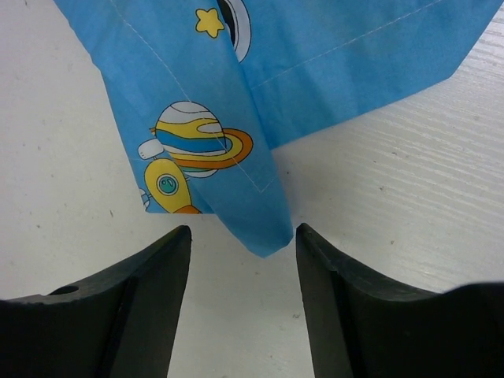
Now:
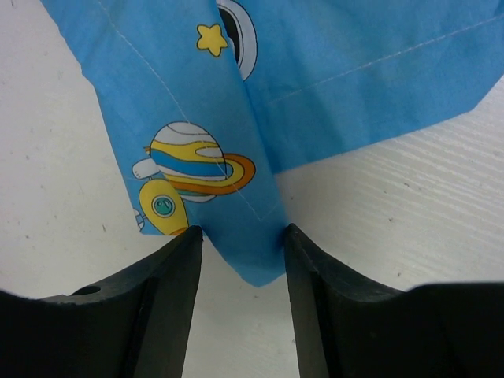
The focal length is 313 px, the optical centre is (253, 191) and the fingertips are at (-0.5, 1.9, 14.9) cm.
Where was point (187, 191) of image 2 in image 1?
[190, 168]
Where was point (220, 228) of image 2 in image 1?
[221, 202]
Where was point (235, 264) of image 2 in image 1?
[239, 234]
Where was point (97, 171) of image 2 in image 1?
[104, 157]
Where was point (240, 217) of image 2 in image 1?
[239, 190]
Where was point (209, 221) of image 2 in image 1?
[212, 195]
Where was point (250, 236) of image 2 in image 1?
[249, 209]
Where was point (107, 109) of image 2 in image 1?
[114, 94]
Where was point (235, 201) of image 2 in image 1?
[235, 174]
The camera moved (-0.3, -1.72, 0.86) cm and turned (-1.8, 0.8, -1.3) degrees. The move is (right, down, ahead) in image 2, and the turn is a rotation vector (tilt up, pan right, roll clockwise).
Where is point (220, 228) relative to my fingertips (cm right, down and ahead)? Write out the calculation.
Match in image 1: (221, 202)
Lens distortion: small
Corrected for the turn = (221, 202) rotated by (1.8, -0.8, 1.3) degrees = (216, 191)
Shift in y = 191 − 228 = -37 px
Pixels from centre = 191 − 191 = 0 px
Depth = (focal length × move down − pixels from centre × move ahead) / shift = (313 × (-1.72) − 0 × 0.86) / (-37) = (-538.36 − 0) / (-37) = -538.36 / (-37) = 14.6 cm
Right of the camera = (x − centre x) × depth / focal length = (220 − 253) × 14.6 / 313 = -1.5 cm
Down from the camera = (y − centre y) × depth / focal length = (228 − 191) × 14.6 / 313 = 1.7 cm
From the fingertips = (right, down, depth) − fingertips = (-1.5, 1.7, 14.6) − (-0.5, 1.9, 14.9) = (-1.0, -0.2, -0.3) cm
Between the fingers? yes
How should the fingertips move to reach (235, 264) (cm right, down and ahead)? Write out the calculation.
Match in image 1: (239, 234)
Lens distortion: small
Corrected for the turn = (239, 234) rotated by (1.8, -0.8, 1.3) degrees = (234, 224)
Shift in y = 224 − 264 = -40 px
Pixels from centre = 224 − 191 = 33 px
Depth = (focal length × move down − pixels from centre × move ahead) / shift = (313 × (-1.72) − 33 × 0.86) / (-40) = (-538.36 − 28.38) / (-40) = -566.74 / (-40) = 14.2 cm
Right of the camera = (x − centre x) × depth / focal length = (235 − 253) × 14.2 / 313 = -0.8 cm
Down from the camera = (y − centre y) × depth / focal length = (264 − 191) × 14.2 / 313 = 3.3 cm
From the fingertips = (right, down, depth) − fingertips = (-0.8, 3.3, 14.2) − (-0.5, 1.9, 14.9) = (-0.3, 1.4, -0.7) cm
Between the fingers? yes
